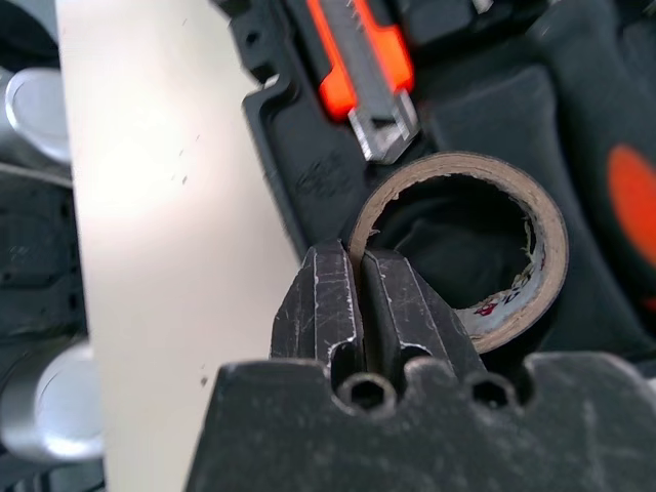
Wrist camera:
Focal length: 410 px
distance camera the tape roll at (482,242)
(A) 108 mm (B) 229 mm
A
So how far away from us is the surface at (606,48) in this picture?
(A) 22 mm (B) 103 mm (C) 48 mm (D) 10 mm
B
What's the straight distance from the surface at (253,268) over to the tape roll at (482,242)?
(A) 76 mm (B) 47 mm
A
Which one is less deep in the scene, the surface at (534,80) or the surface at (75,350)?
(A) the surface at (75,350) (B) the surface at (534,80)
B
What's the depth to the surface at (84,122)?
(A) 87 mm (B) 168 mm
B
